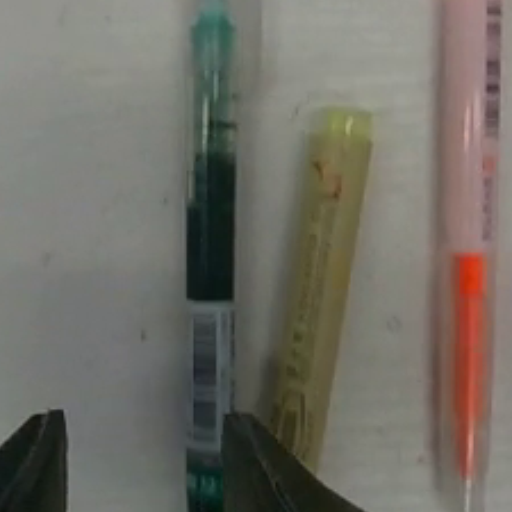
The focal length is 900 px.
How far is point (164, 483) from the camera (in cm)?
18.7
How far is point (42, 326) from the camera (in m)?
0.183
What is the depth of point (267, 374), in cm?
18.0
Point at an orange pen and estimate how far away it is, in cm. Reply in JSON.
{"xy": [474, 3], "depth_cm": 16.4}
